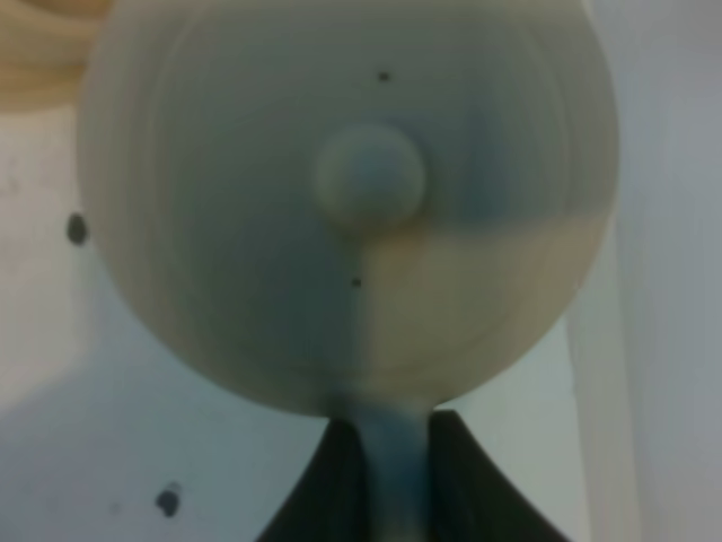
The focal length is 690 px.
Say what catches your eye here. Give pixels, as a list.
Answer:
- brown teapot (349, 202)

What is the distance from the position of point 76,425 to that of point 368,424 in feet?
0.342

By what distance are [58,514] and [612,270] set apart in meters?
0.256

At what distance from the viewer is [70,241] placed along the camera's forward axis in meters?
0.176

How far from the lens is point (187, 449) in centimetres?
20.0

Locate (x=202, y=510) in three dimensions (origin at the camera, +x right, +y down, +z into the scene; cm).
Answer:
(-4.8, 7.1, 20.5)

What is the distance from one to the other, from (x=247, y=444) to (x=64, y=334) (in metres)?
0.067

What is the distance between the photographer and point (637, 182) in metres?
0.320

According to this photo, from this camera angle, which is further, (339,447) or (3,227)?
(3,227)

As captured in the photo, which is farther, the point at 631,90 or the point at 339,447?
the point at 631,90

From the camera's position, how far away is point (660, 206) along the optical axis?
1.044 ft

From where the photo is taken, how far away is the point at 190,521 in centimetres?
20.2

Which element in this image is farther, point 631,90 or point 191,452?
point 631,90

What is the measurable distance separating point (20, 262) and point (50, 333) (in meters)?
0.019

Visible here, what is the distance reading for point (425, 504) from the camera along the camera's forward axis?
0.347 ft

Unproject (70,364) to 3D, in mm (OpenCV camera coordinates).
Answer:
(-75, 23, 177)

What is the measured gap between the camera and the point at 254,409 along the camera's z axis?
8.50 inches

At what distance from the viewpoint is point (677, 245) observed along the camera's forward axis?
319 mm
